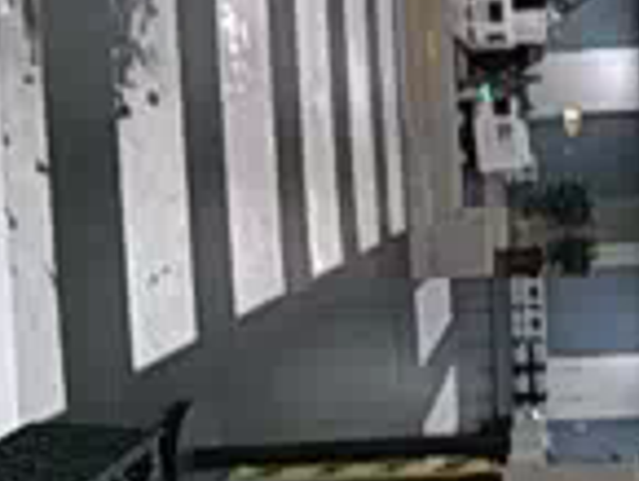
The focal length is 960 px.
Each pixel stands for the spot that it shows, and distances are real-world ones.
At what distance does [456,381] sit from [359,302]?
399.4 centimetres

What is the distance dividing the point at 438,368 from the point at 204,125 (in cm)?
506.6

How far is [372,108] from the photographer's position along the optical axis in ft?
18.134

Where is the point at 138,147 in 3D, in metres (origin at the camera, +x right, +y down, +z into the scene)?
(-0.444, -0.240, 2.559)

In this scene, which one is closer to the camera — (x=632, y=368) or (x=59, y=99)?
(x=59, y=99)

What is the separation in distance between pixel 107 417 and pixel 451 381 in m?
6.402

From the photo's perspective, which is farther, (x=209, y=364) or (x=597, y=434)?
(x=597, y=434)

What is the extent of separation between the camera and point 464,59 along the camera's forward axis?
31.684 feet

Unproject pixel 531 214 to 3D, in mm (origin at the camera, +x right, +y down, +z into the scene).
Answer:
(2948, -361, 13086)

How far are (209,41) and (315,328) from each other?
4.935 feet

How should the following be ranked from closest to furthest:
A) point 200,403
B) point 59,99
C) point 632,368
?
point 59,99, point 200,403, point 632,368

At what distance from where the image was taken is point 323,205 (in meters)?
4.326

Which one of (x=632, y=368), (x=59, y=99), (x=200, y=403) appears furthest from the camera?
(x=632, y=368)

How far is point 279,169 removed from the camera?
370.4cm

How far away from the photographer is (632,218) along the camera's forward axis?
12.695 meters

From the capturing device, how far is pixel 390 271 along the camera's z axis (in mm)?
5847

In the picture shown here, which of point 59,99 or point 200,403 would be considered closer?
point 59,99

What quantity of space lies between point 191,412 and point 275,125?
1280 mm

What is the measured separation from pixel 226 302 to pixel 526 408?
1097.1 cm

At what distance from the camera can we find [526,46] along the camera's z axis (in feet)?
32.660

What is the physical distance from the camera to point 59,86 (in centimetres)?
218.4

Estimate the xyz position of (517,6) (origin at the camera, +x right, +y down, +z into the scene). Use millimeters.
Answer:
(2014, -2383, 9464)

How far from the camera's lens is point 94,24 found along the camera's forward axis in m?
2.350
